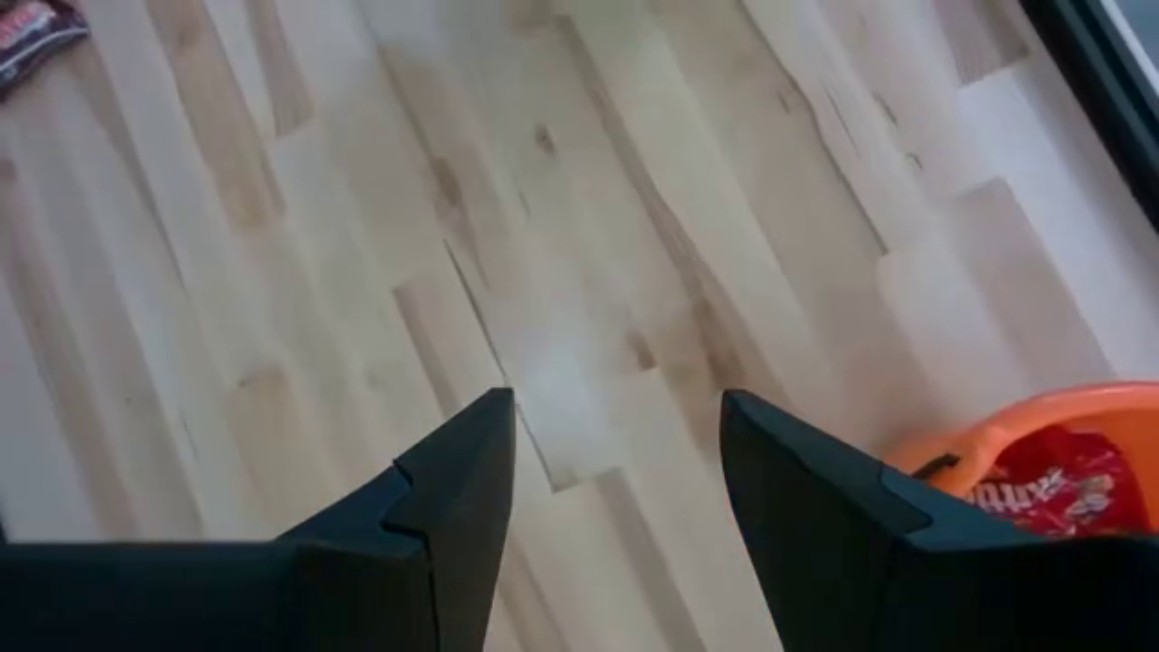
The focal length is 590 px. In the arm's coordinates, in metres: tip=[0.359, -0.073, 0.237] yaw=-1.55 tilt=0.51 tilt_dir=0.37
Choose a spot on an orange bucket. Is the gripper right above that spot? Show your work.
Orange bucket: pixel (1112, 408)
Spot straight below the gripper: (674, 403)
Error right in the image ≈ 0.148 m
Error up in the image ≈ 0.000 m
Image right, in the arm's axes = (cos(yaw), sin(yaw)) = (cos(-1.55), sin(-1.55)) = (0.021, -1.000)
Image up, in the arm's axes = (-sin(yaw), cos(yaw)) = (1.000, 0.021)
Move = error right × image right + error up × image up = 0.148 × (0.021, -1.000) + 0.000 × (1.000, 0.021) = (0.003, -0.148) m
Target = tip + move = (0.359, -0.073) + (0.003, -0.148) = (0.362, -0.221) m
Distance to move = √(0.003² + (-0.148)²) = 0.148 m
Lined up (within 0.02 m)? 0.148 ≥ 0.02, so no
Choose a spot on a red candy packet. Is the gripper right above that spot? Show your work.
Red candy packet: pixel (1060, 486)
Spot straight below the gripper: (674, 403)
Error right in the image ≈ 0.160 m
Error up in the image ≈ -0.033 m
Image right, in the arm's axes = (cos(yaw), sin(yaw)) = (cos(-1.55), sin(-1.55)) = (0.021, -1.000)
Image up, in the arm's axes = (-sin(yaw), cos(yaw)) = (1.000, 0.021)
Move = error right × image right + error up × image up = 0.160 × (0.021, -1.000) + (-0.033) × (1.000, 0.021) = (-0.030, -0.161) m
Target = tip + move = (0.359, -0.073) + (-0.030, -0.161) = (0.329, -0.234) m
Distance to move = √((-0.030)² + (-0.161)²) = 0.164 m
Lined up (within 0.02 m)? 0.164 ≥ 0.02, so no
